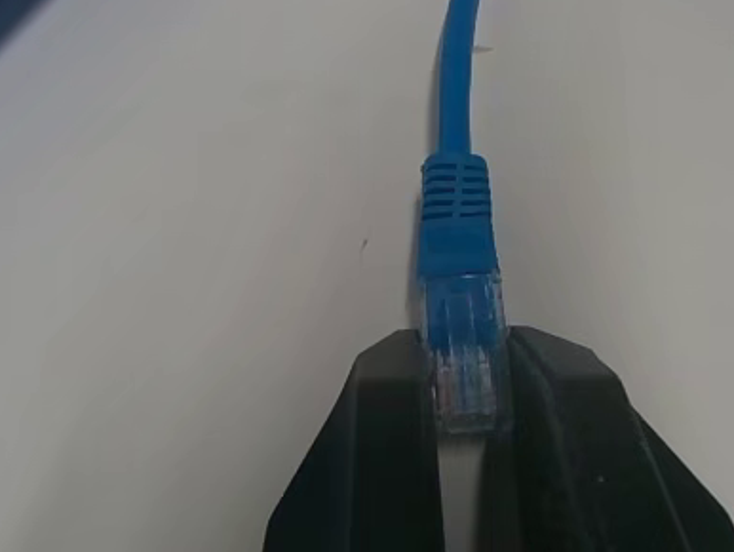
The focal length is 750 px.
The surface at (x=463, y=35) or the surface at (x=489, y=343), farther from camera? surface at (x=463, y=35)
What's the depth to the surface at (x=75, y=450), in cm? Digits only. 9.9
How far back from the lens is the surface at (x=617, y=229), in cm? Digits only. 10.9
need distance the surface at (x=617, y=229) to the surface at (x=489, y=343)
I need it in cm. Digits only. 3.0
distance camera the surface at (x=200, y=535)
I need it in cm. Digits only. 9.2
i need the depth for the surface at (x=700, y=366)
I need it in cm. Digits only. 9.7
